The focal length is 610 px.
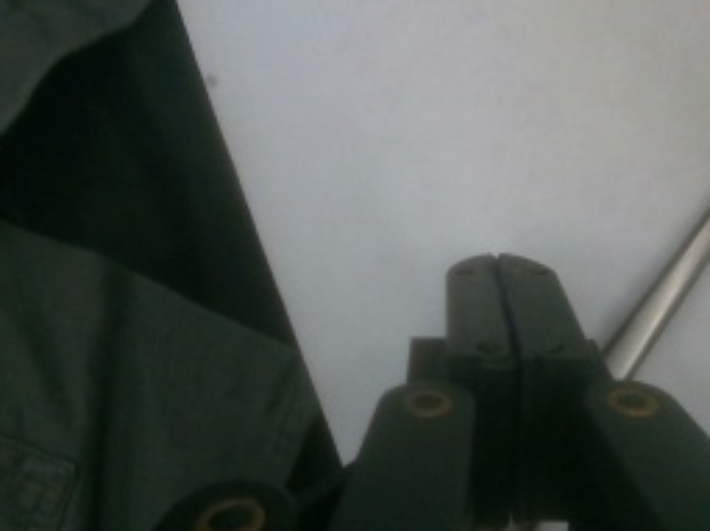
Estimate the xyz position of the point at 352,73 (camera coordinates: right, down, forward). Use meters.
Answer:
(0.000, -0.045, 0.142)

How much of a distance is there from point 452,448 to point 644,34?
10.5 cm

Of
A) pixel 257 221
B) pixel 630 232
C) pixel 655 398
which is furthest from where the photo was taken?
pixel 257 221

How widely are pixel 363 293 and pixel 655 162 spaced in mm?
67

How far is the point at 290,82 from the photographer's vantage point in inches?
5.79

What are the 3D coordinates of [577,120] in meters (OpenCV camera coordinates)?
(0.047, -0.031, 0.123)

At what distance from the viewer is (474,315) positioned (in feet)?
0.27

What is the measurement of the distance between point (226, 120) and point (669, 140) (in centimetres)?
10.1

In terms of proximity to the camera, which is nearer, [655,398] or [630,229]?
[655,398]

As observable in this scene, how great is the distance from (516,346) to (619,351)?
47mm

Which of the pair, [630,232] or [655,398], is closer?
[655,398]

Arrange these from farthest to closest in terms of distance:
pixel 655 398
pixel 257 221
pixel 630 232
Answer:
pixel 257 221
pixel 630 232
pixel 655 398

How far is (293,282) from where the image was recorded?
137 mm

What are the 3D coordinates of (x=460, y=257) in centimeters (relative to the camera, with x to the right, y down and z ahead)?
(2.2, -0.2, 12.6)

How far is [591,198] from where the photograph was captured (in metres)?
0.12

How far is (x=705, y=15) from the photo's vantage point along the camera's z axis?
4.66 inches

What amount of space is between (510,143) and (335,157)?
4.0 cm

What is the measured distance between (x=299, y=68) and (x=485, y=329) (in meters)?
0.09

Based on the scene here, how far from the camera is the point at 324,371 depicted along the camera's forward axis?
131 mm

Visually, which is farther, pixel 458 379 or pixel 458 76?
pixel 458 76

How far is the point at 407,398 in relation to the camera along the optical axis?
0.07m

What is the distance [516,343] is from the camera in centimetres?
7.7

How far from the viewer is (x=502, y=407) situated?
0.07 metres
